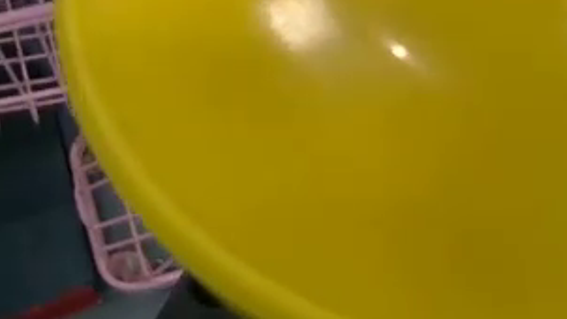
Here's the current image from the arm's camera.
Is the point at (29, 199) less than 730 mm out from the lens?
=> No
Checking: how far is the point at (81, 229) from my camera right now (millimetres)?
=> 985 mm
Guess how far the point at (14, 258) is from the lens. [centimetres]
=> 97.9 cm
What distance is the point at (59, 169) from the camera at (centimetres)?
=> 101.7 cm
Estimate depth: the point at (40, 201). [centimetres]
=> 100.2 cm
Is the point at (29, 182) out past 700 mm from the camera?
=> Yes
